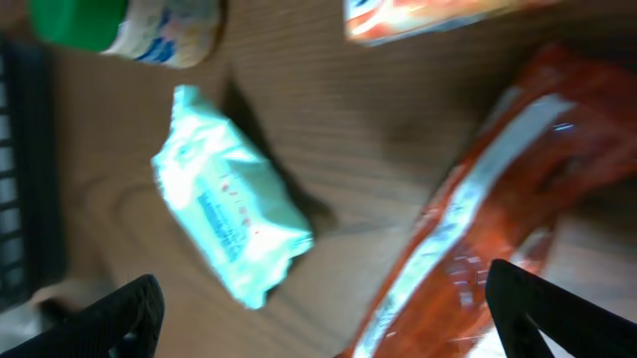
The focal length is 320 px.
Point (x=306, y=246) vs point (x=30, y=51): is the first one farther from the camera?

no

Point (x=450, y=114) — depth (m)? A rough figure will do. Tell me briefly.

Depth: 0.14 m.

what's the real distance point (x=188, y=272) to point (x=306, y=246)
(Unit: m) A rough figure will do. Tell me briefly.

I get 0.15 m.

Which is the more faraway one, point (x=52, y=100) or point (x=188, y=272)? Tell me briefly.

Probably point (x=52, y=100).

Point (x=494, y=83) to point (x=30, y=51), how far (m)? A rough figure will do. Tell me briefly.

My estimate is 0.50 m.

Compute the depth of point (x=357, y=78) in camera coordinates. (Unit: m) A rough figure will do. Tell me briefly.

I'd estimate 0.16 m.

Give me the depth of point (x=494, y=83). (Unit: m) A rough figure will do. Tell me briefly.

0.13 m, roughly.

